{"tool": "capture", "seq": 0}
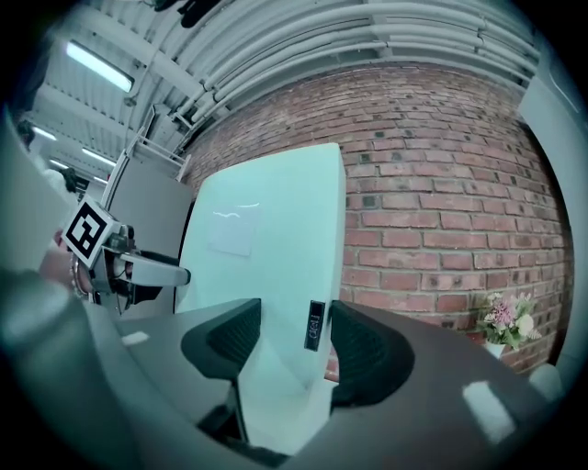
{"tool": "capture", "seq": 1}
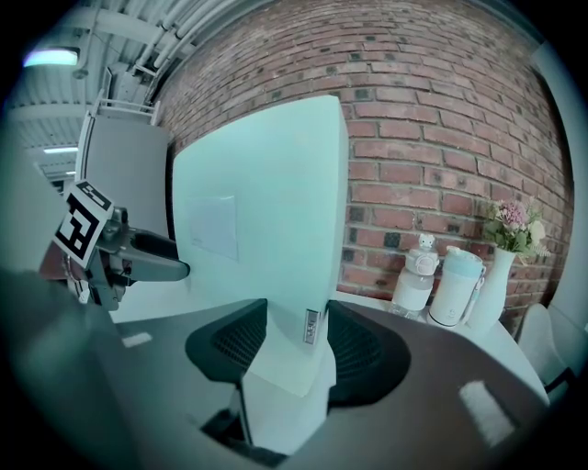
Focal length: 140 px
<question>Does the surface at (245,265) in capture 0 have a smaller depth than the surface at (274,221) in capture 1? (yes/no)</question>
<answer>no</answer>
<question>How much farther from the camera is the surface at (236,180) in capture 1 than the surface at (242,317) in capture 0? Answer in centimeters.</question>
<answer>2.8 centimetres</answer>
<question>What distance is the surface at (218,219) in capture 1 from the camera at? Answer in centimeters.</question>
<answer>10.9 centimetres</answer>
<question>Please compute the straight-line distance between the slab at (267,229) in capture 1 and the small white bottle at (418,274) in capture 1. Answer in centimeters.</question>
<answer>29.5 centimetres</answer>
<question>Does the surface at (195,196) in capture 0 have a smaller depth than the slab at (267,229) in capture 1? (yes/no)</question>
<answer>no</answer>
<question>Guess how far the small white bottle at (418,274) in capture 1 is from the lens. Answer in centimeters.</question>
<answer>21.1 centimetres</answer>
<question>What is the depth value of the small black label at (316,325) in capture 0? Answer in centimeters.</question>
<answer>8.1 centimetres</answer>
